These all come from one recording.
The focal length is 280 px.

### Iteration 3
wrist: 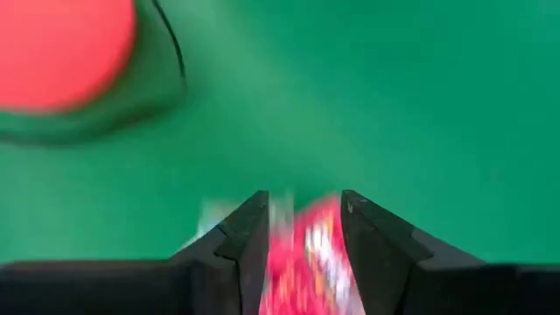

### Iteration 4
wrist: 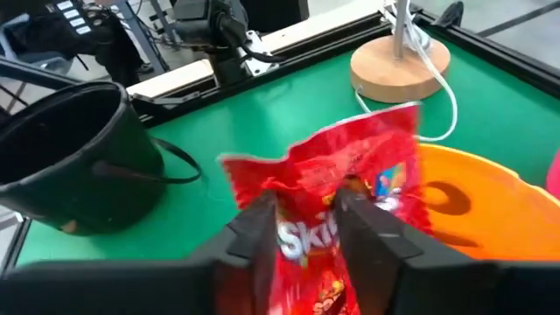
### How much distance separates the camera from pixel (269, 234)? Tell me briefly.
8.1 cm.

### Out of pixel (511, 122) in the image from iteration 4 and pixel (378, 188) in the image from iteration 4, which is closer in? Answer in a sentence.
Pixel (378, 188) in the image from iteration 4 is in front.

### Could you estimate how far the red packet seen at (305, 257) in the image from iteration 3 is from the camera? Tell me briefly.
Estimated at 18.8 cm.

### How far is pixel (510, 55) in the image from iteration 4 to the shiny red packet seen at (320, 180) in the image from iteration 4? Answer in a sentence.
My estimate is 45.1 cm.

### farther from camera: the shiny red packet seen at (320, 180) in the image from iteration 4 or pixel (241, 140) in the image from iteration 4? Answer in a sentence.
The farther one is pixel (241, 140) in the image from iteration 4.

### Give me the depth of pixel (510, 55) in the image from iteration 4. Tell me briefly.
Somewhere near 39.6 cm.

